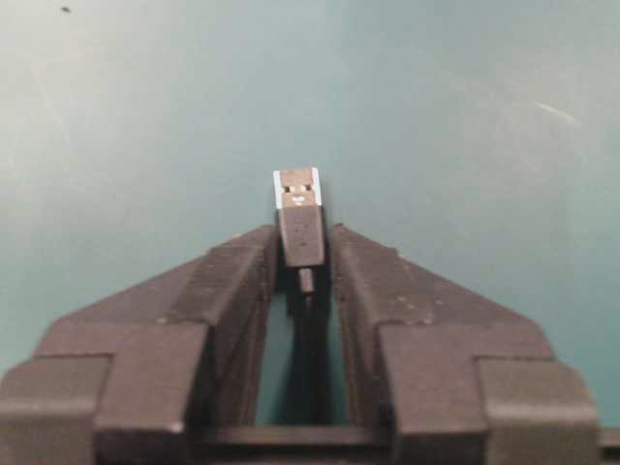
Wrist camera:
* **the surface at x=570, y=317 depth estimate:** 14.2 centimetres.
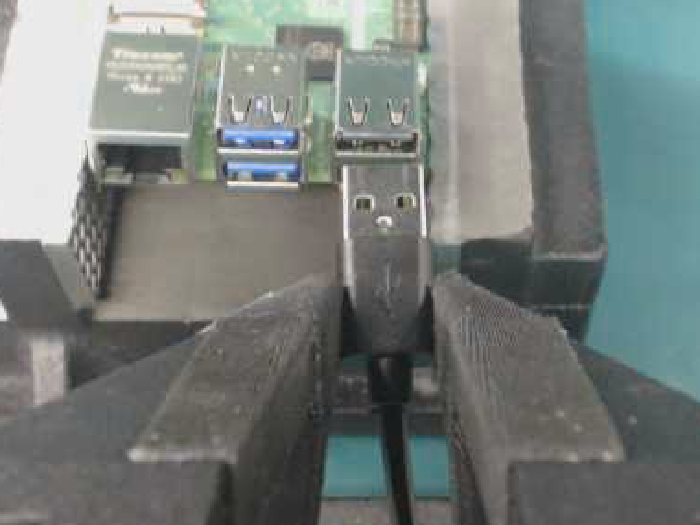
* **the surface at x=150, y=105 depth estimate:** 19.7 centimetres.
